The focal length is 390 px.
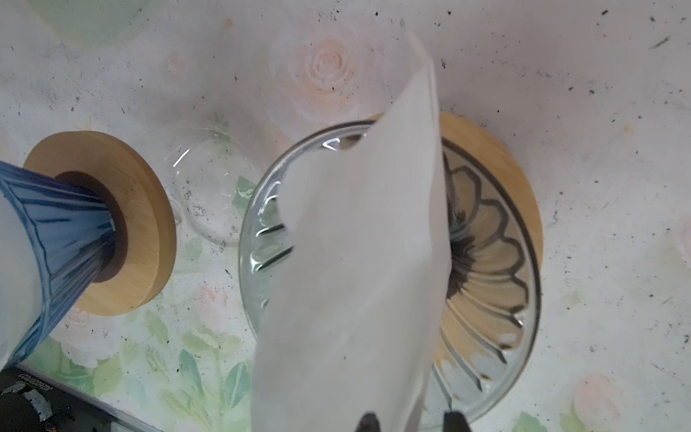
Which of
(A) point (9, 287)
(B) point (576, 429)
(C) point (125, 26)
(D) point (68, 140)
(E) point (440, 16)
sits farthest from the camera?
(C) point (125, 26)

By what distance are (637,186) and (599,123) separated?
0.154 ft

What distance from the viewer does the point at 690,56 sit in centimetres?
20.6

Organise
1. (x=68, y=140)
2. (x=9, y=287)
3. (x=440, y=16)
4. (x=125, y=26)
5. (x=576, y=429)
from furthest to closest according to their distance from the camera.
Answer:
(x=125, y=26)
(x=576, y=429)
(x=440, y=16)
(x=68, y=140)
(x=9, y=287)

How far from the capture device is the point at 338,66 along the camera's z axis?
0.975 feet

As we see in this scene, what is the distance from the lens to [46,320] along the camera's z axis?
190 mm

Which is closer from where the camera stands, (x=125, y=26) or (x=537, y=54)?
(x=537, y=54)

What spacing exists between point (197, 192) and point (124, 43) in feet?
0.432

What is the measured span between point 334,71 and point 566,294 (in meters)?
0.230

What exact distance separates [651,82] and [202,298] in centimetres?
39.6

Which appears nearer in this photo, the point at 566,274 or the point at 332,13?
the point at 566,274

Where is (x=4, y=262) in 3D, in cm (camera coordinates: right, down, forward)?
(-12.3, 1.5, 16.9)

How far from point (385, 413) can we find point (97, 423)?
50.8cm

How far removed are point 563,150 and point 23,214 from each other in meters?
0.284

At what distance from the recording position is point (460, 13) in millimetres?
255

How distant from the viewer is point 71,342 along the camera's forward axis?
48.4 cm

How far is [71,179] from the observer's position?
244 millimetres

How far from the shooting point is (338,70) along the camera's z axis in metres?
0.298

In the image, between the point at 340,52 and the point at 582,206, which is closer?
the point at 582,206

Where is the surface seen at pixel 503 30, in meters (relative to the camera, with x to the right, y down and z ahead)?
(0.105, -0.115, 0.246)

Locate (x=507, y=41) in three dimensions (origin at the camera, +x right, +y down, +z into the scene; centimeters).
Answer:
(10.8, -10.8, 24.6)

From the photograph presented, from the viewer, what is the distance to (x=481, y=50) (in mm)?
254

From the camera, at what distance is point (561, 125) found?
24.3cm
